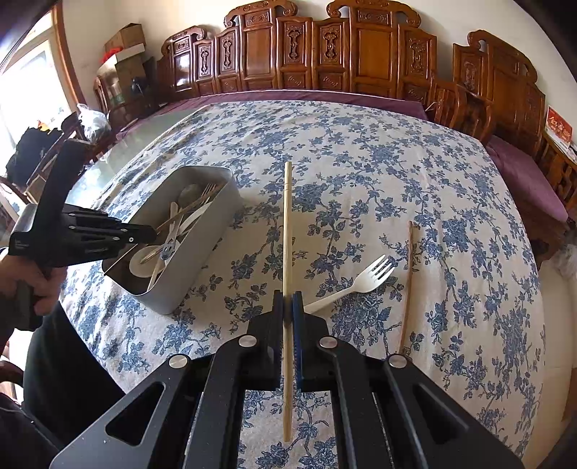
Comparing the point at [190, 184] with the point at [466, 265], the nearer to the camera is the point at [466, 265].
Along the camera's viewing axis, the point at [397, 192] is 308 mm out.
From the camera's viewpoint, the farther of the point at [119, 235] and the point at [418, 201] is the point at [418, 201].
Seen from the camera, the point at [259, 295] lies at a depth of 233 mm.
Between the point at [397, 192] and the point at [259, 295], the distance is 253 mm.
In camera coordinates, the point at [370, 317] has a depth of 205 mm.
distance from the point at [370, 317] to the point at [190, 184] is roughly 331 mm
